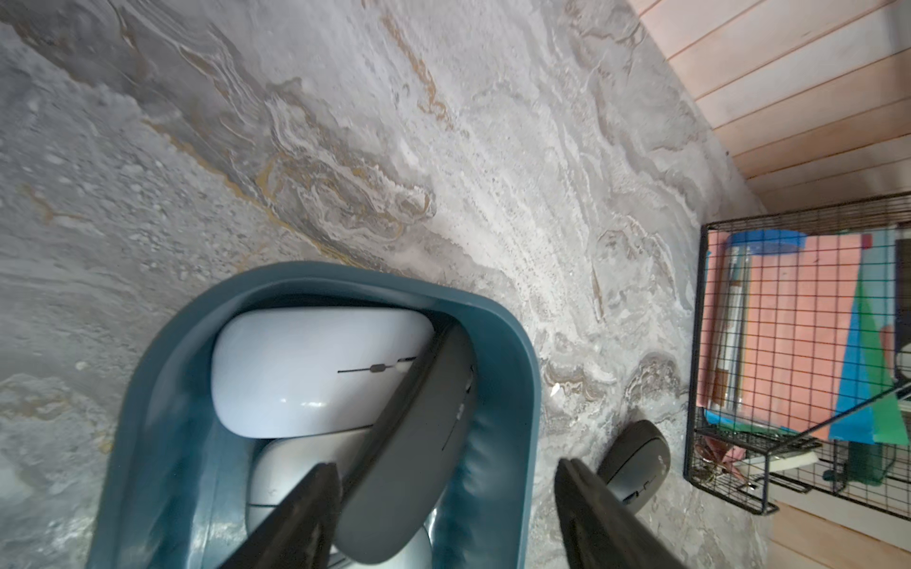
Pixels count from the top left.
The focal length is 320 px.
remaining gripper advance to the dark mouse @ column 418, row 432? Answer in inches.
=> Roughly 1.5 inches.
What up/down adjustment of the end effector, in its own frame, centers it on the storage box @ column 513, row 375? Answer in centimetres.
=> Down 3.1 centimetres.
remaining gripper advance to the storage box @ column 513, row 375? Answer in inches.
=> Roughly 3.0 inches.
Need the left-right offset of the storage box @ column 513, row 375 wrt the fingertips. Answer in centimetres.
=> Right 3.7 centimetres.
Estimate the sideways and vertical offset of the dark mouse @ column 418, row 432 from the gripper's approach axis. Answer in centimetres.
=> Left 1.3 centimetres, down 3.0 centimetres.
